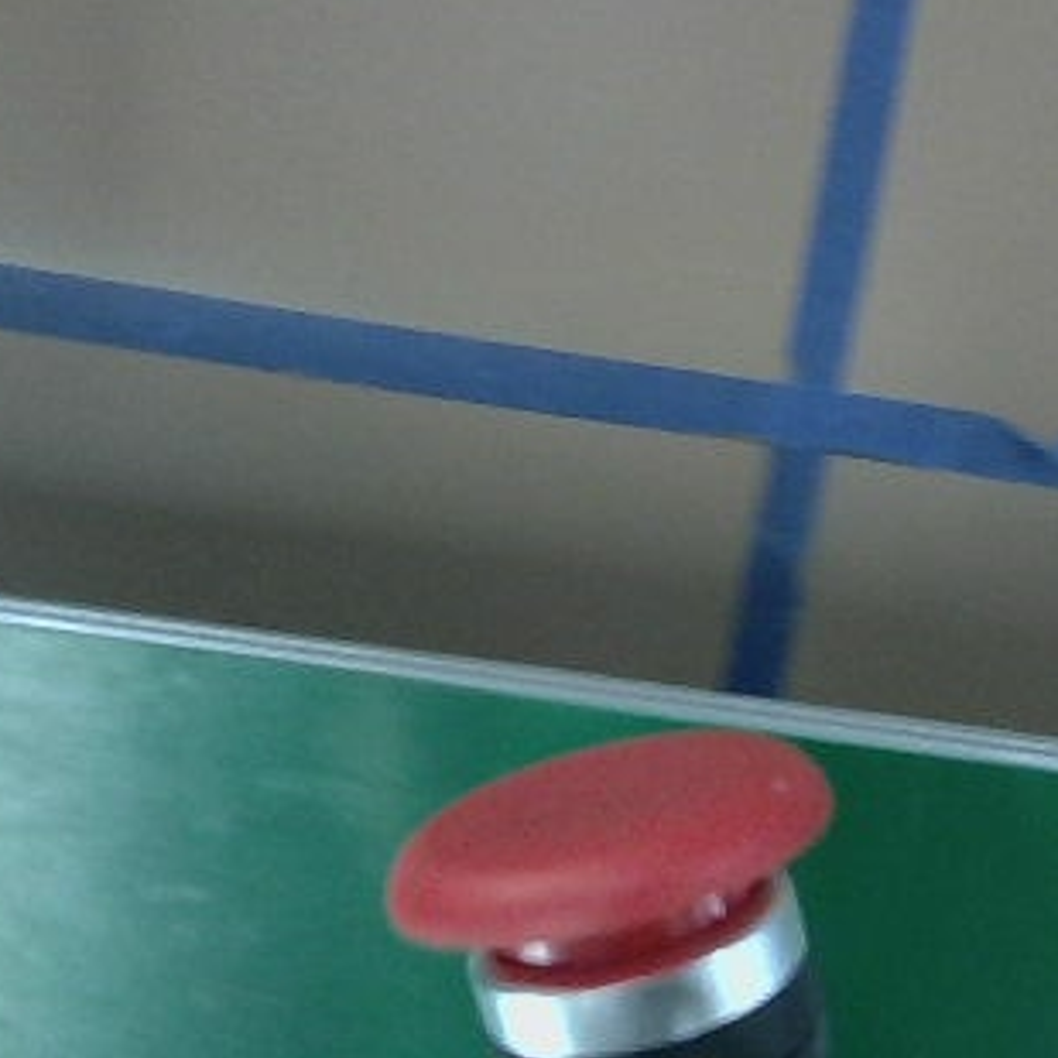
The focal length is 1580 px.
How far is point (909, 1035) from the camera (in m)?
0.19
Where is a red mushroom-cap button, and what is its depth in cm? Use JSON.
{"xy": [594, 847], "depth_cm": 13.7}
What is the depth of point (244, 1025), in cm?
18.9
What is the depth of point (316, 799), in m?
0.19
